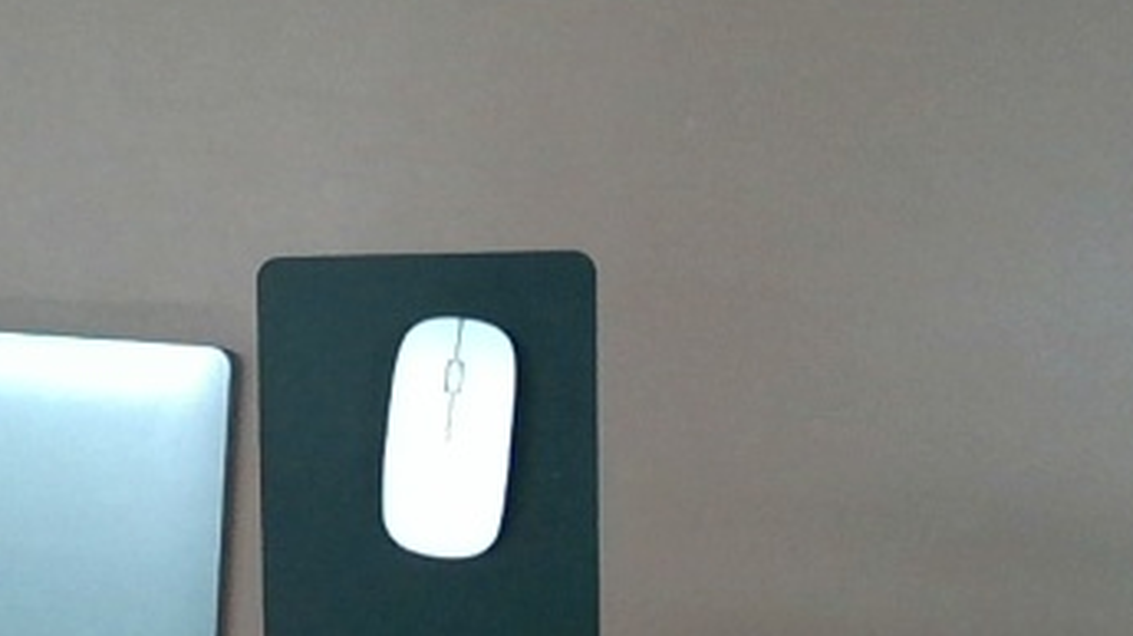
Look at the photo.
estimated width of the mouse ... 2.3 in
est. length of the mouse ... 4.5 in
